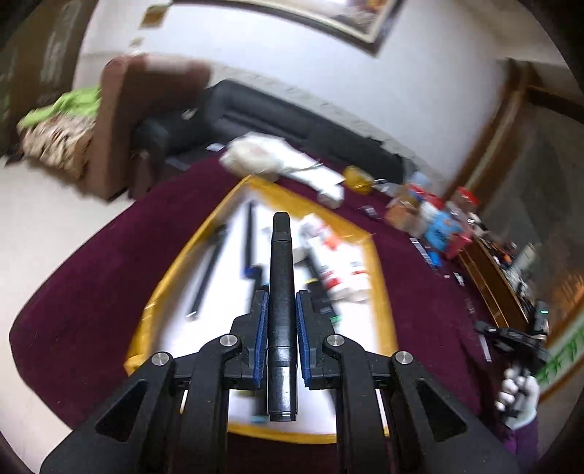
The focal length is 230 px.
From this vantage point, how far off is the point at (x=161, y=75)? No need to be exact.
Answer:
36 inches
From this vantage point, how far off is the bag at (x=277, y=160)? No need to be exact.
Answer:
18 inches
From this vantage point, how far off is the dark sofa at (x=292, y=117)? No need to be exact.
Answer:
56 inches
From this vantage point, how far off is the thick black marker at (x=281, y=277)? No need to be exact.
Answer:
5 inches
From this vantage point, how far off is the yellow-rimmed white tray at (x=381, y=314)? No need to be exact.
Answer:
10 inches
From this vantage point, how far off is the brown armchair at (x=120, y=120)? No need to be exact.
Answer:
34 inches
